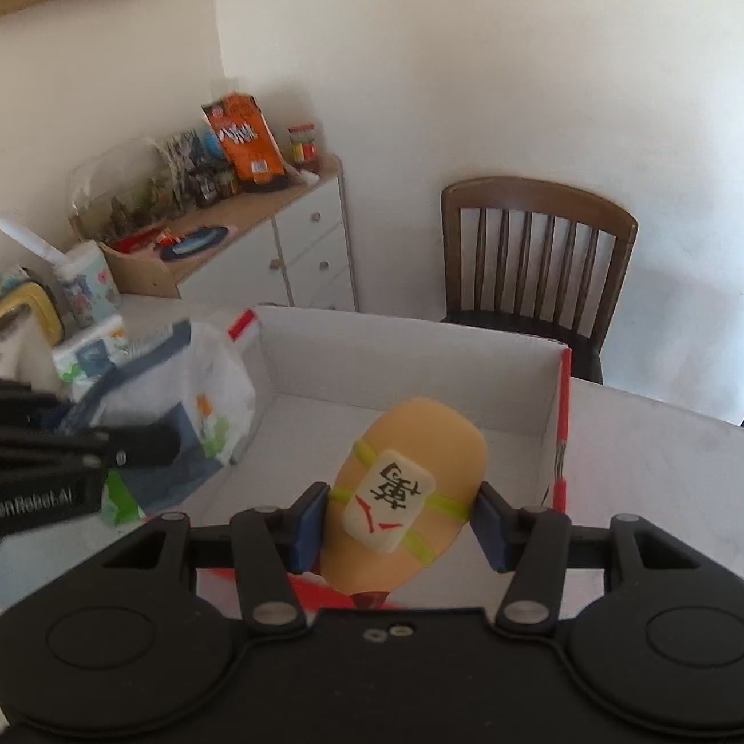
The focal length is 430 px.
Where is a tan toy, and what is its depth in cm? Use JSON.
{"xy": [403, 491], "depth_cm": 11.7}
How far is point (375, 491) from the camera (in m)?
0.12
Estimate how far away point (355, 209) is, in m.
1.08
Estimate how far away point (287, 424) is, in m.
0.41
